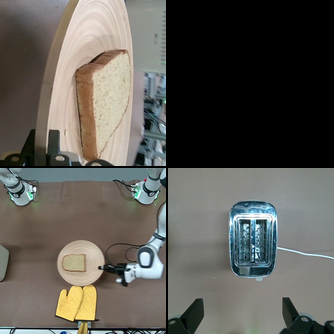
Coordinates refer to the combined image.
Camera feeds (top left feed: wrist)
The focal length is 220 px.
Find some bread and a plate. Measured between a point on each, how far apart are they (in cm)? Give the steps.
Bread: pixel (106, 100), depth ~ 24.7 cm
Plate: pixel (86, 31), depth ~ 22.3 cm
Gap in the image plane ~ 7.7 cm
Depth gap = 24.7 - 22.3 = 2.4 cm
Total distance = sqrt(gap in the image plane**2 + depth gap**2) = sqrt(7.7**2 + 2.4**2) = 8.1 cm
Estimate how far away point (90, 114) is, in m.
0.23
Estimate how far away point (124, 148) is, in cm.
32.6
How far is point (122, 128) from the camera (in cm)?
30.7
